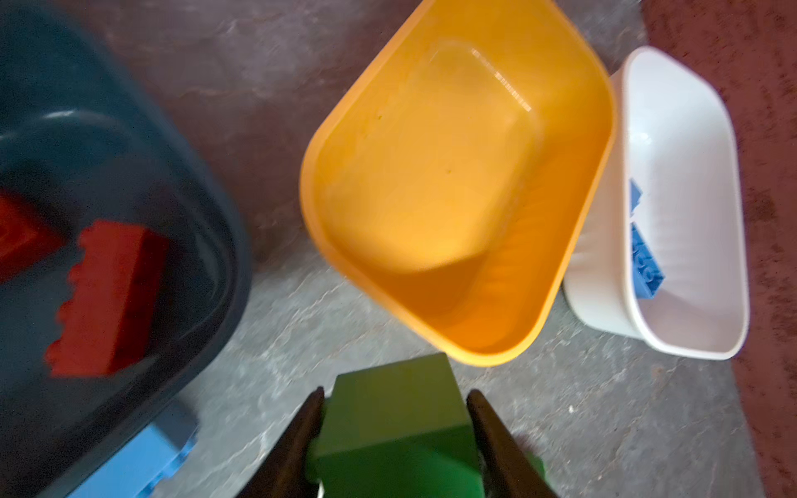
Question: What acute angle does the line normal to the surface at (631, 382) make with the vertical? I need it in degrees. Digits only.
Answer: 0

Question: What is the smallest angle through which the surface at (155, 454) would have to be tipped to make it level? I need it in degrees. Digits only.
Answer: 2

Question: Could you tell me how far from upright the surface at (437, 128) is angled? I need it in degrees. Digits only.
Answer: 89

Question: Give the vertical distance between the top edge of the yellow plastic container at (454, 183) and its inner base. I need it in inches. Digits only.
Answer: 2.4

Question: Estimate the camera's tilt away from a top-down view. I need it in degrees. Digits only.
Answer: 22

